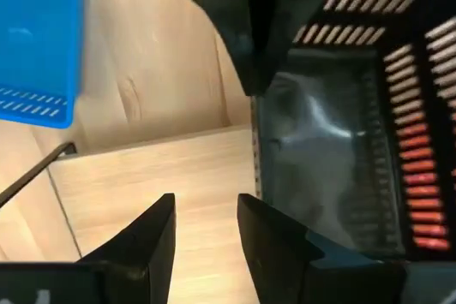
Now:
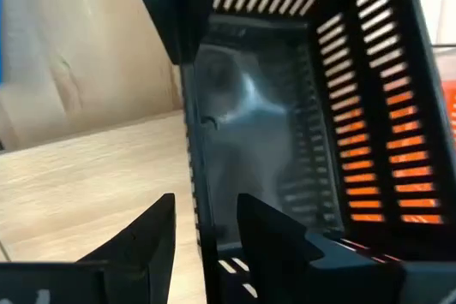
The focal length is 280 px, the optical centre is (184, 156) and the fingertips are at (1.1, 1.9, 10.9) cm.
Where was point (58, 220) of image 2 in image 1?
[121, 216]
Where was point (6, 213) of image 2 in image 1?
[79, 207]
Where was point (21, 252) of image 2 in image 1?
[88, 240]
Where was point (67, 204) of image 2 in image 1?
[131, 202]
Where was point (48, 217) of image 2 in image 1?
[113, 213]
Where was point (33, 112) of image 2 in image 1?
[102, 119]
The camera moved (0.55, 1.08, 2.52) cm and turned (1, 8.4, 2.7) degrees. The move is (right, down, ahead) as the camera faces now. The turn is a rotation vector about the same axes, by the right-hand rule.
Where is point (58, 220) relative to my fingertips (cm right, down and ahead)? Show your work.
Match in image 1: (121, 216)
Lens distortion: small
With the camera's turn undone = (121, 216) rotated by (-1, -8.4, -2.7) degrees = (79, 228)
Disparity in x = 79 - 58 = 21 px
Pixels from centre = 79 - 184 = -105 px
Depth = (focal length * move right - pixels from centre * move ahead) / disparity = (280 * 0.55 - (-105) * 2.52) / 21 = (154 - (-264.6)) / 21 = 418.6 / 21 = 19.9 cm
Right of the camera ~ -9.1 cm
Down from the camera ~ 4.7 cm
Offset = (right, down, depth) - fingertips = (-9.1, 4.7, 19.9) - (1.1, 1.9, 10.9) = (-10.2, 2.8, 9.0) cm
Between the fingers? no
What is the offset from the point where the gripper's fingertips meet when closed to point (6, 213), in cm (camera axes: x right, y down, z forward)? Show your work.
Match in image 1: (79, 207)
Lens distortion: small, but there's too little parallax to triangulate reliably
Depth ~ 19.3 cm
Right of the camera ~ -12.5 cm
Down from the camera ~ 4.0 cm
Offset = (right, down, depth) - fingertips = (-12.5, 4.0, 19.3) - (1.1, 1.9, 10.9) = (-13.6, 2.1, 8.4) cm
Between the fingers? no
